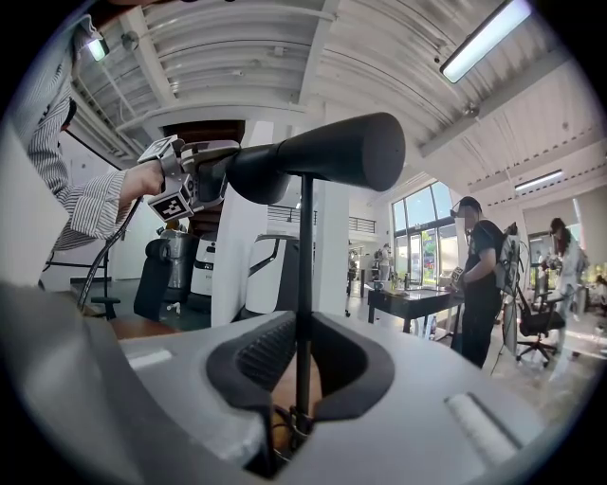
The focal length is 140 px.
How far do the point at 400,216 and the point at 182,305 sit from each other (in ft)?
29.561

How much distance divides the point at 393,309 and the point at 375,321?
37.8 cm

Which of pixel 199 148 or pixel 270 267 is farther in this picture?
pixel 270 267

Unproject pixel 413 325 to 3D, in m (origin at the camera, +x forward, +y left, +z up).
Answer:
(1.056, -1.039, -0.798)

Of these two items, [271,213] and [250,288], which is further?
[271,213]

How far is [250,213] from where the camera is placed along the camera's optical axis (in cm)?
192.8

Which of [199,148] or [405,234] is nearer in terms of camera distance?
[199,148]

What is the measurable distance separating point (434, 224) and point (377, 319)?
625.6 centimetres

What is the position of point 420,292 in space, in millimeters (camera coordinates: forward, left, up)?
(1109, -1116, -484)

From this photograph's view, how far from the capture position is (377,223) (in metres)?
7.009

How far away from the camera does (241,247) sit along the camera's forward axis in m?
1.584

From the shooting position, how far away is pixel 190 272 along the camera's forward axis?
176.7 cm

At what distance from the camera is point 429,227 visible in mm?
5148

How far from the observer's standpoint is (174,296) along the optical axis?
148.4 cm

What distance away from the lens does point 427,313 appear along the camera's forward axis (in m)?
0.830

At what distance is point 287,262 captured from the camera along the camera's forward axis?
1.469 m

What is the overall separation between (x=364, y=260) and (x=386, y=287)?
5.398 m
